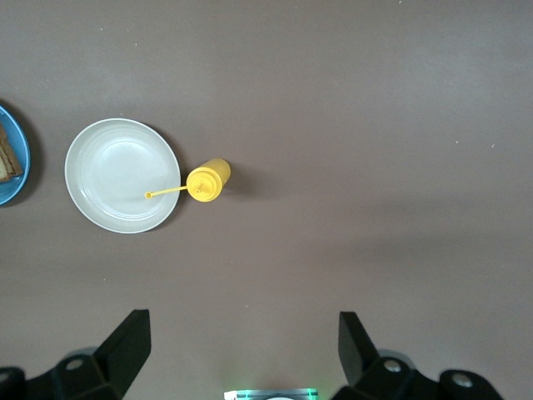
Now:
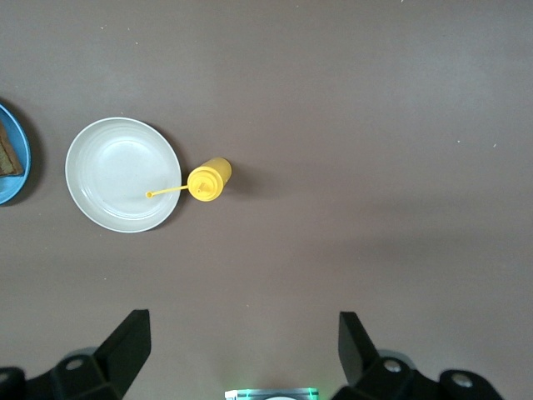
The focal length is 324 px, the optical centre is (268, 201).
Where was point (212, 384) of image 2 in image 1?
[212, 385]
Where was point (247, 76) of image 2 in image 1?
[246, 77]
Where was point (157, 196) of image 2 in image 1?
[156, 196]
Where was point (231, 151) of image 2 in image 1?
[230, 151]
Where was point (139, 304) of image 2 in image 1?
[139, 304]
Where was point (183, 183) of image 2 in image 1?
[182, 184]
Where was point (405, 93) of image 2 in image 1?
[404, 94]
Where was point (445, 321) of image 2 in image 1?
[444, 321]
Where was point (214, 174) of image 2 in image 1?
[213, 175]
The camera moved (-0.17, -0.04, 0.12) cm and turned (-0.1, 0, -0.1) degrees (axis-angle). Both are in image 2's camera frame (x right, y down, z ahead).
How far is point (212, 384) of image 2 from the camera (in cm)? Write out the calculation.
Match in image 1: (212, 385)
Lens distortion: small
Without the rotation = (212, 385) rotated by (0.1, 0, 0.1) degrees = (212, 384)
Parallax in x = 212 - 212 = 0 px, too small to triangulate
Estimated depth ≈ 66.4 cm
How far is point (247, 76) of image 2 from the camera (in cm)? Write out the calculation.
Match in image 1: (246, 77)
Lens distortion: small
Without the rotation = (246, 77) rotated by (0.1, 0, 0.1) degrees = (246, 76)
Parallax in x = 246 - 247 = -1 px, too small to triangulate
Estimated depth ≈ 53.1 cm
